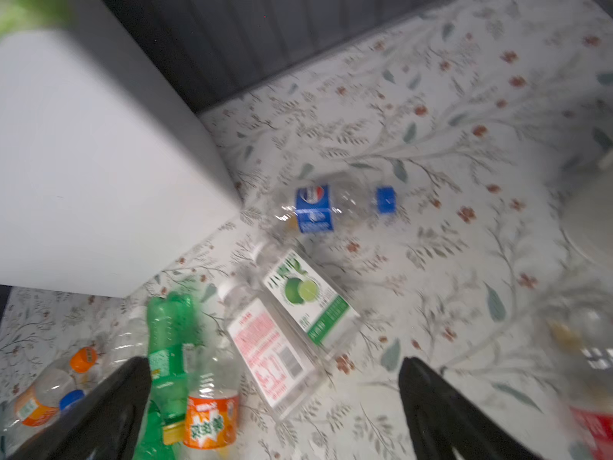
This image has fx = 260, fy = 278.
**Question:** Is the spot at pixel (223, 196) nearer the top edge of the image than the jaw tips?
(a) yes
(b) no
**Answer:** a

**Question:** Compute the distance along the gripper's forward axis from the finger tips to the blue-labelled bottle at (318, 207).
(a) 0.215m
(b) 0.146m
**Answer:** a

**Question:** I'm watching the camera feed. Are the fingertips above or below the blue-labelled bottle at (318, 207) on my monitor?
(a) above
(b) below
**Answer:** b

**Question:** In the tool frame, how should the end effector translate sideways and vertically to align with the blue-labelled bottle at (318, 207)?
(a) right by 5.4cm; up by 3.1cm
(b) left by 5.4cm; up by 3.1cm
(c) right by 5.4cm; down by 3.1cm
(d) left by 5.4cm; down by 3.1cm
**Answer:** c

